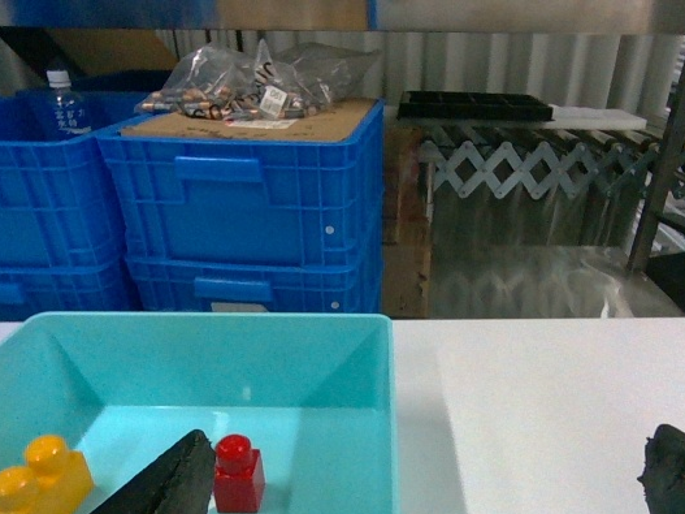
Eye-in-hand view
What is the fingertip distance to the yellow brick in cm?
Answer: I estimate 34.7 centimeters.
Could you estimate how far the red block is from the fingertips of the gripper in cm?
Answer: About 30.1 centimeters from the red block.
